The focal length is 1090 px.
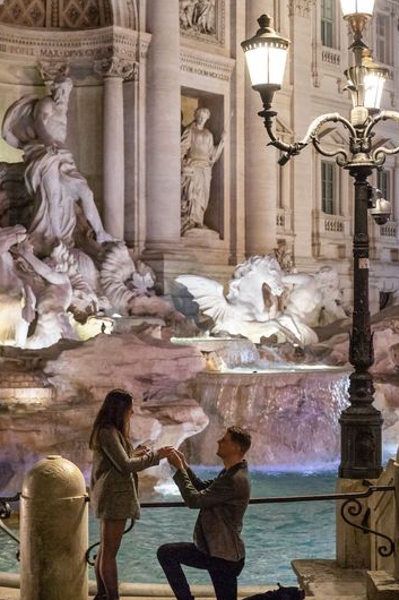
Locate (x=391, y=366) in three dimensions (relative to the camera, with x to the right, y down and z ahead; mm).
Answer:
(3384, 1161, 19165)

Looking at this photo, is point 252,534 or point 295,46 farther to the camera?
point 295,46

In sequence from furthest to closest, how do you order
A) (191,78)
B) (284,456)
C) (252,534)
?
(191,78) > (284,456) > (252,534)

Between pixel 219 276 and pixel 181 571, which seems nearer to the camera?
pixel 181 571

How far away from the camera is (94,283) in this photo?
1907 centimetres

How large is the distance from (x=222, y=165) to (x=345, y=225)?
445 centimetres

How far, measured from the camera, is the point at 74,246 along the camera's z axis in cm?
2020

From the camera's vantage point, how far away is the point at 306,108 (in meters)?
25.7

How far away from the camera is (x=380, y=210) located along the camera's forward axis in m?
14.0

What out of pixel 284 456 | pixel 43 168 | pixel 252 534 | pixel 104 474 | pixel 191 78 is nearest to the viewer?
pixel 104 474

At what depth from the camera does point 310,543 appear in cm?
1141

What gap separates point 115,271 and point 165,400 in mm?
5189

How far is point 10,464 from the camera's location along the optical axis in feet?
41.6

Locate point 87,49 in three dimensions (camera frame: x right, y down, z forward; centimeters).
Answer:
(-221, -494, 2123)

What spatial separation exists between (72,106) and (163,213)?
9.50 feet

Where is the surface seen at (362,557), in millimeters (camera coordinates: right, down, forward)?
(1161, 1829, 7844)

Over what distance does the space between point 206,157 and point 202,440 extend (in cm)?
933

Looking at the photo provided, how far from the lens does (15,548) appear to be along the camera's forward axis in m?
11.0

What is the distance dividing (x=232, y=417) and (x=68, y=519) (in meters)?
8.79

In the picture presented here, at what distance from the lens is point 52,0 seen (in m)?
21.3

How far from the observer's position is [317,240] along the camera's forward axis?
2601 cm

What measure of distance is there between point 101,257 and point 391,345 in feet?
17.9
